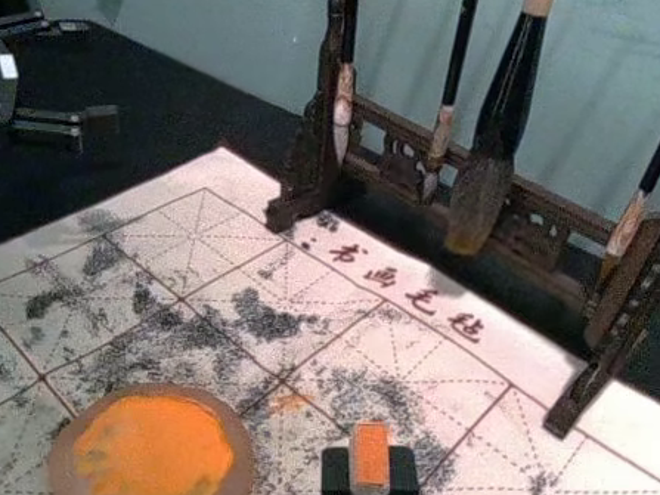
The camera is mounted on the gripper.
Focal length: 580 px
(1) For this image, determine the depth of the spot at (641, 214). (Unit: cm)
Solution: around 28.0 cm
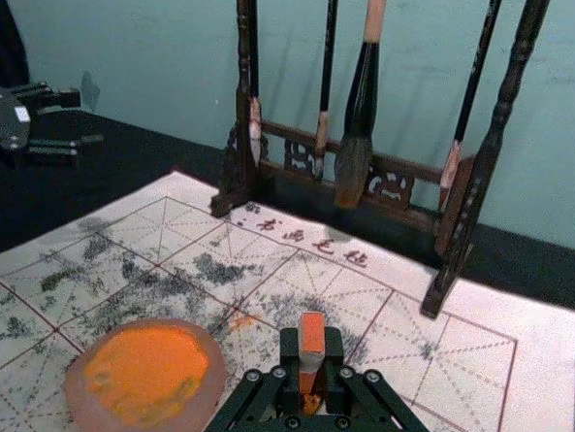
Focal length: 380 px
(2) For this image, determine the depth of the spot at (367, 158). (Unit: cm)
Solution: around 32.8 cm
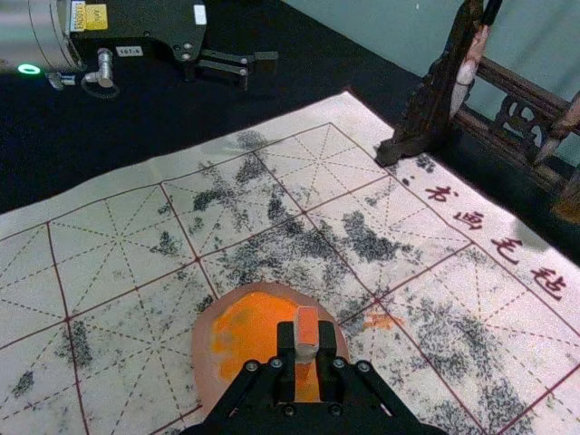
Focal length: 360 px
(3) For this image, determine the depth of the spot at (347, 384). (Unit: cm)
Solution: around 12.4 cm
